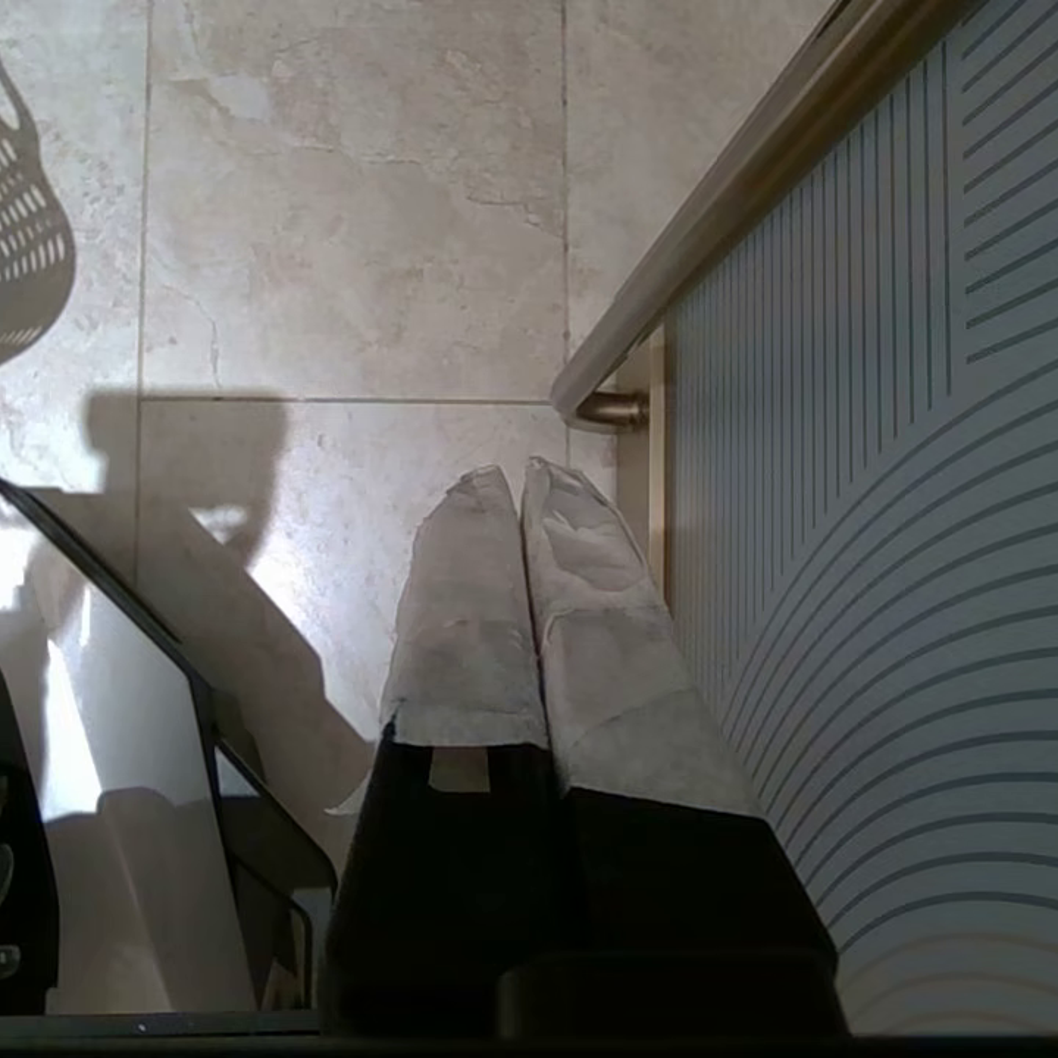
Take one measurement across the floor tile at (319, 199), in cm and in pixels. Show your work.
Actual size ≈ 32.1 cm
Endpoints: (149, 199), (560, 199)
Apparent size = 560 − 149 = 411 px
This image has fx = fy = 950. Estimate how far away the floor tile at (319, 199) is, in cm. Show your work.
Depth = focal length × actual size ÷ apparent size = 950 × 32.1 ÷ 411 = 74.2 cm
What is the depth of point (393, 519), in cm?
72.6
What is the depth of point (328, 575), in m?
0.721
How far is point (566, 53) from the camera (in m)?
0.749
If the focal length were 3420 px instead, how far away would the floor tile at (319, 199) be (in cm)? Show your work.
Depth = focal length × actual size ÷ apparent size = 3420 × 32.1 ÷ 411 = 267.1 cm
